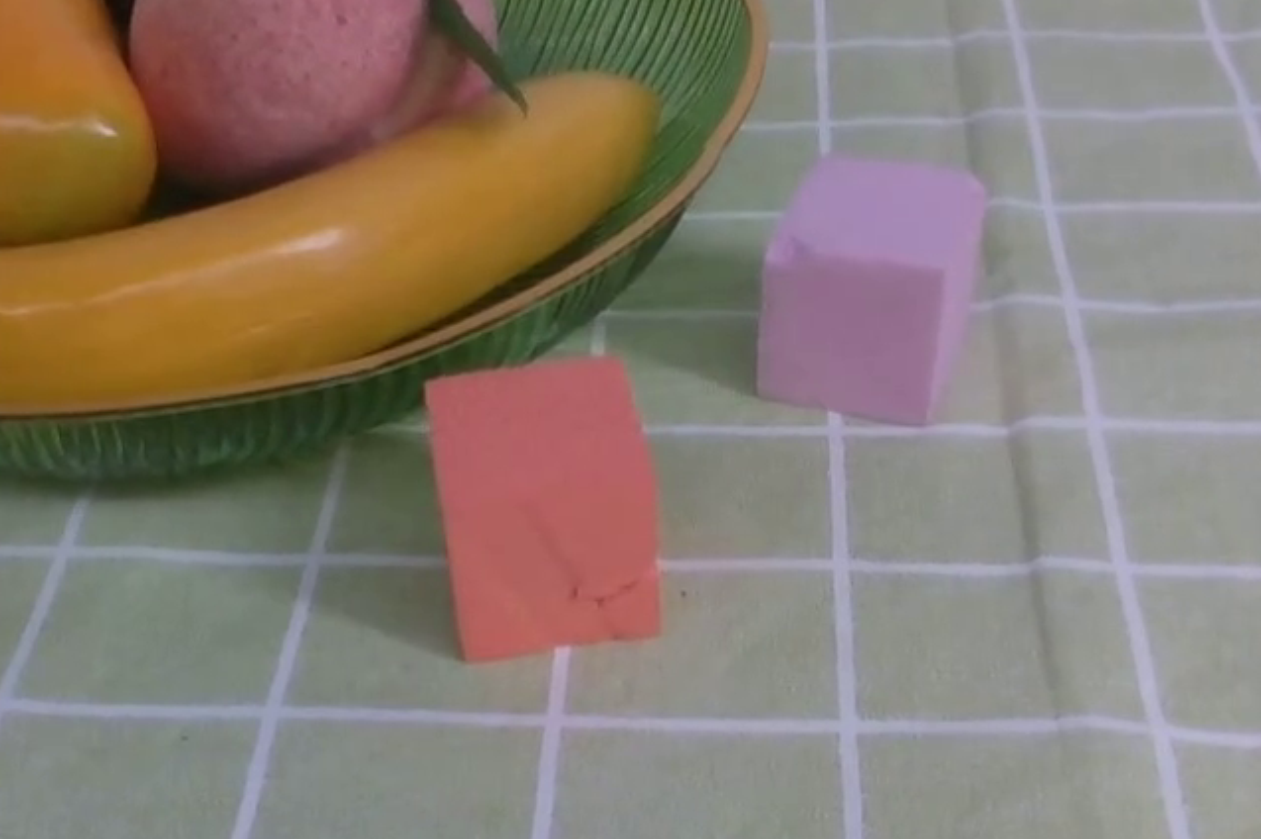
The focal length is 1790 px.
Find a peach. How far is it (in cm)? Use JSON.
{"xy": [295, 62], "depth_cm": 36.0}
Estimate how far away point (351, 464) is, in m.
0.35
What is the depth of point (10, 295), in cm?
33.3
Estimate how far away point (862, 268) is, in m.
0.33
